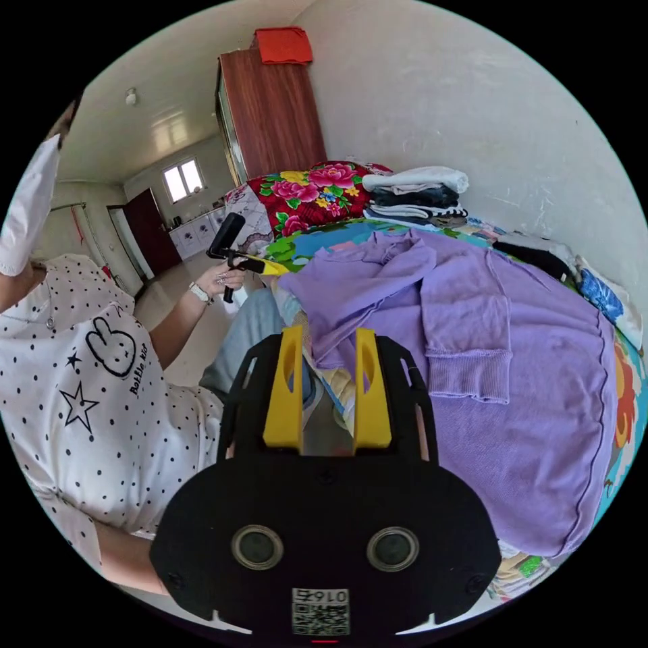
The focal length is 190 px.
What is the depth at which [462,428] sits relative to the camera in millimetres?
155

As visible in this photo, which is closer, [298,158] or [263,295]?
[263,295]

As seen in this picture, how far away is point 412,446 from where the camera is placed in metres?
0.06

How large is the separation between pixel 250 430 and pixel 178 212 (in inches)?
215.78

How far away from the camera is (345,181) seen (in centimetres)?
89.0

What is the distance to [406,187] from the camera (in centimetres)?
63.3

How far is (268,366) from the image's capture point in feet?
0.28

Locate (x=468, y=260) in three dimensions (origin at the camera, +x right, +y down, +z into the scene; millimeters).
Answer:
(368, -174, 393)

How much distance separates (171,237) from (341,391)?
16.708 ft

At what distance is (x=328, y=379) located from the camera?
0.28 meters

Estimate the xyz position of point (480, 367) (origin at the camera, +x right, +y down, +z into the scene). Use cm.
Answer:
(19.0, 4.8, 18.5)

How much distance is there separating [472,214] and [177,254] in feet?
17.02

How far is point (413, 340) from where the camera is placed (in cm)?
25.3

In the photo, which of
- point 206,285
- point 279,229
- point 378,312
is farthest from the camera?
point 279,229

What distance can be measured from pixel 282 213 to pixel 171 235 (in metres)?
4.40

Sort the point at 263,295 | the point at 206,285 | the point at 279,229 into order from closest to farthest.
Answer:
the point at 206,285, the point at 263,295, the point at 279,229

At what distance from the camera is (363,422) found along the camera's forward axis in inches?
2.55

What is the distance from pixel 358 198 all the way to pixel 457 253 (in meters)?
0.68

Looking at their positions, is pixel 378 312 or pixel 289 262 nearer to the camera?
pixel 378 312

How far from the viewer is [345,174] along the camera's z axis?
904 millimetres

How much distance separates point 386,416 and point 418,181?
0.89m

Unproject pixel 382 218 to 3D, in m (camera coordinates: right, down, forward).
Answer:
(0.274, -0.534, 0.815)

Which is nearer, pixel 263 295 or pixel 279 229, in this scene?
pixel 263 295
